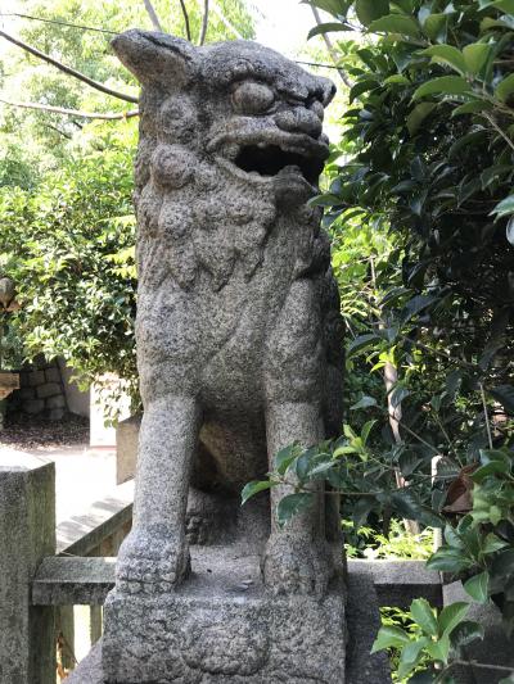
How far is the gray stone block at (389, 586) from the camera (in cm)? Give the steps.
Edges: (349, 571), (439, 573)
Real size: about 31.6 cm
Size in pixels = sqrt((439 - 349)^2 + (573 - 571)^2) = 90 px
Focal length: about 710 px
Distance = focal length * real size / size in pixels = 710 * 31.6 / 90 = 249.3 cm
